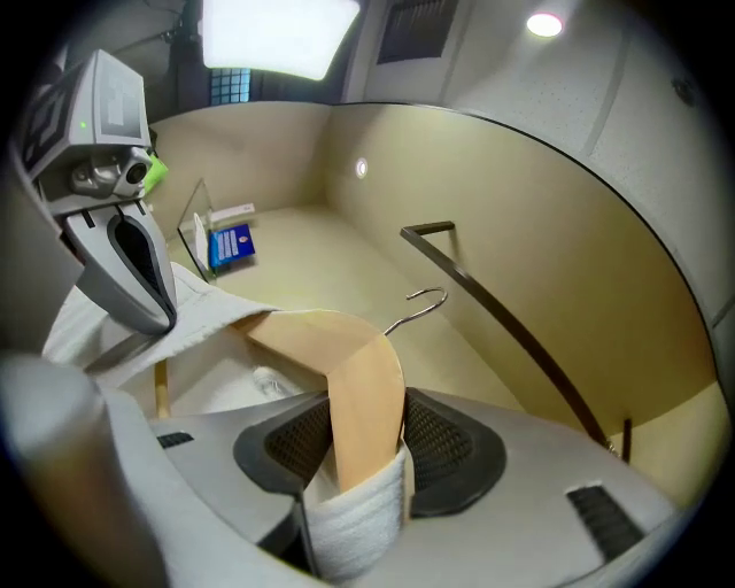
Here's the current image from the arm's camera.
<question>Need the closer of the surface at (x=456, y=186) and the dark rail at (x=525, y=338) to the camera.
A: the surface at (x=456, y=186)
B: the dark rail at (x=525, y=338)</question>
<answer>B: the dark rail at (x=525, y=338)</answer>
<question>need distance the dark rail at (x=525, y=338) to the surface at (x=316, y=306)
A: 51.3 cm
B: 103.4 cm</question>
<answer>A: 51.3 cm</answer>
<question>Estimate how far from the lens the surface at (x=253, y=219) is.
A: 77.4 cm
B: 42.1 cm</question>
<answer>A: 77.4 cm</answer>
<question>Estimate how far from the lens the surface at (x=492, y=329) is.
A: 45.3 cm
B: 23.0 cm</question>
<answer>A: 45.3 cm</answer>
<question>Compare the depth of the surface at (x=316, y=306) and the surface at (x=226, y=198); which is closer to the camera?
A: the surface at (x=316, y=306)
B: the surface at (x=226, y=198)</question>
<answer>A: the surface at (x=316, y=306)</answer>
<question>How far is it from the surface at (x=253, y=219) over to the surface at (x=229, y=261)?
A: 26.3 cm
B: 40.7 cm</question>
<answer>B: 40.7 cm</answer>
